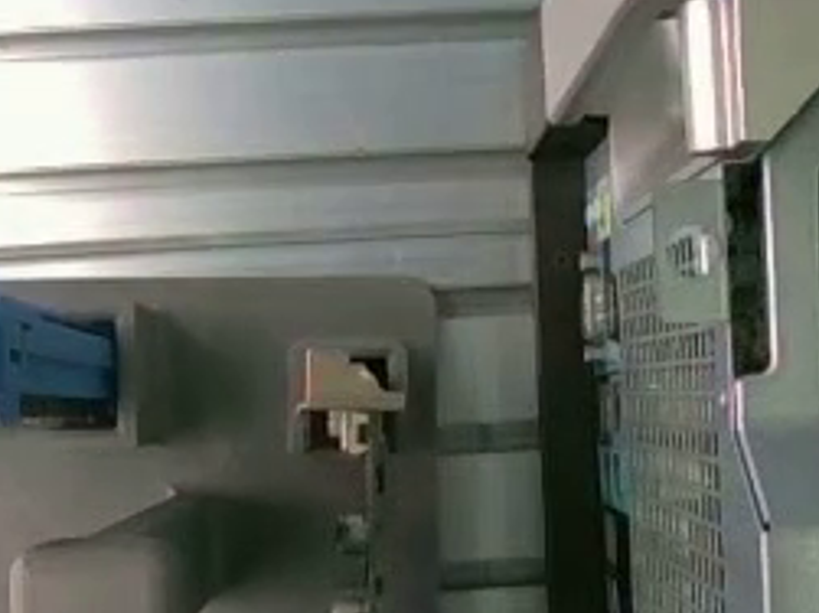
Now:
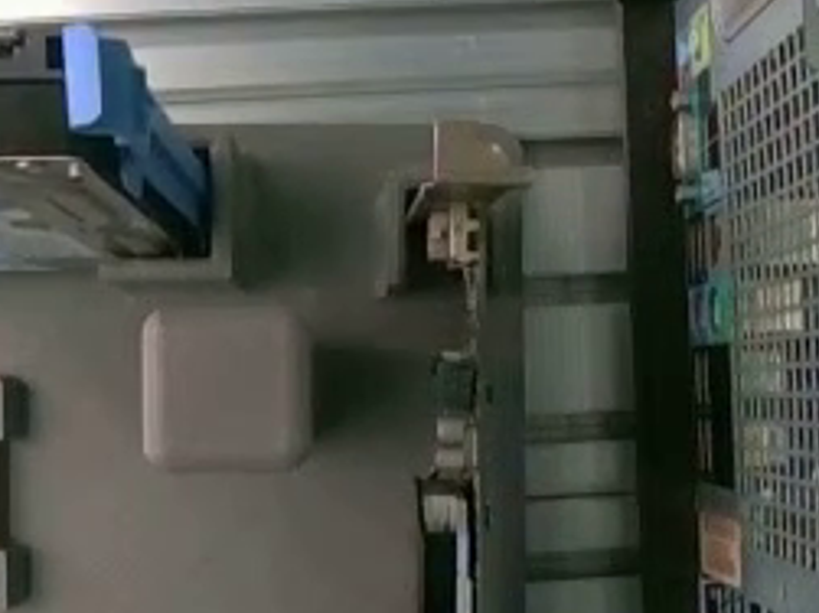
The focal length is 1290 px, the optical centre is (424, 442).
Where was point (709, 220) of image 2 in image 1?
[613, 387]
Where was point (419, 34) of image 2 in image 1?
[334, 186]
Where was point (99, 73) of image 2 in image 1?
out of view
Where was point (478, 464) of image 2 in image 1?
out of view
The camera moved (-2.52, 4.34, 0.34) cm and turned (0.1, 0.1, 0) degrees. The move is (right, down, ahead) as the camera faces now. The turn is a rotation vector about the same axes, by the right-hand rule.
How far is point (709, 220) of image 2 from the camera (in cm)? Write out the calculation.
In image 1: (613, 387)
Lens distortion: small
Without the rotation = (613, 387) rotated by (-0.1, -0.1, 0) degrees = (611, 389)
Shift in y = 389 - 220 = 169 px
Pixels from centre = 389 - 442 = -53 px
Depth = (focal length * move down - pixels from centre * move ahead) / shift = (1290 * 4.34 - (-53) * 0.34) / 169 = (5598.6 - (-18.02)) / 169 = 5616.62 / 169 = 33.2 cm
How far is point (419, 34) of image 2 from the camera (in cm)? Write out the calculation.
In image 1: (334, 186)
Lens distortion: small
Without the rotation = (334, 186) rotated by (-0.1, -0.1, 0) degrees = (332, 188)
Shift in y = 188 - 34 = 154 px
Pixels from centre = 188 - 442 = -254 px
Depth = (focal length * move down - pixels from centre * move ahead) / shift = (1290 * 4.34 - (-254) * 0.34) / 154 = (5598.6 - (-86.36)) / 154 = 5684.96 / 154 = 36.9 cm
